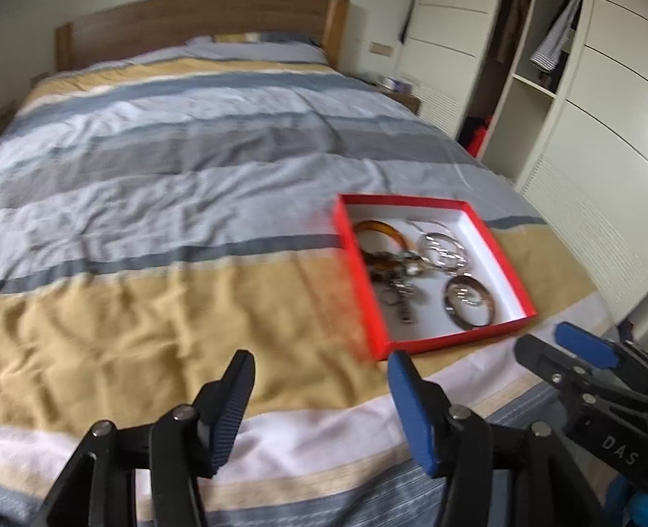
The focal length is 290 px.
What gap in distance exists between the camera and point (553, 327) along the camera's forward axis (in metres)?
0.298

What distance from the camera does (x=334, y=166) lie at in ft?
1.517

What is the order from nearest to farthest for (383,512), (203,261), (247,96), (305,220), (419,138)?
(383,512) → (203,261) → (305,220) → (419,138) → (247,96)

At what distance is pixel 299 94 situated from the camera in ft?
2.689

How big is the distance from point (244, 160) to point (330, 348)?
13.50 inches

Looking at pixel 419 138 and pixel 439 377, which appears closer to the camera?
pixel 439 377

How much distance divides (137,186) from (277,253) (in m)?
0.260

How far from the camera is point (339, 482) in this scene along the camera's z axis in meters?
0.164

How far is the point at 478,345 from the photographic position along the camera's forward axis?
0.885 ft

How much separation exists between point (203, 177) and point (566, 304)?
594mm

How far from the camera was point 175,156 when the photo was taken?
44.4 centimetres

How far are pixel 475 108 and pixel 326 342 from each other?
66.44 inches

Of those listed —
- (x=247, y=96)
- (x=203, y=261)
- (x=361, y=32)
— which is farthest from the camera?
(x=361, y=32)

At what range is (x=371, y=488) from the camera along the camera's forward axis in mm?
169

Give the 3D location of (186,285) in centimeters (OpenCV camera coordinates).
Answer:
(-13.7, 2.0, 26.9)

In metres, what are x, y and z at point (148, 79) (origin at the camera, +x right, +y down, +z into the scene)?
(-0.756, -0.816, 0.924)

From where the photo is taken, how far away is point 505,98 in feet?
3.718

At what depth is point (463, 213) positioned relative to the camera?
41.0cm

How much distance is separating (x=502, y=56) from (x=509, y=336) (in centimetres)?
159.8

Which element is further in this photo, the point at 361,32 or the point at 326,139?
the point at 361,32

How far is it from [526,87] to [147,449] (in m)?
1.821

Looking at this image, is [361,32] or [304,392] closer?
[304,392]

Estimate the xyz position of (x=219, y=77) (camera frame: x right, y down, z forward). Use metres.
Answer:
(-0.410, -0.746, 0.945)
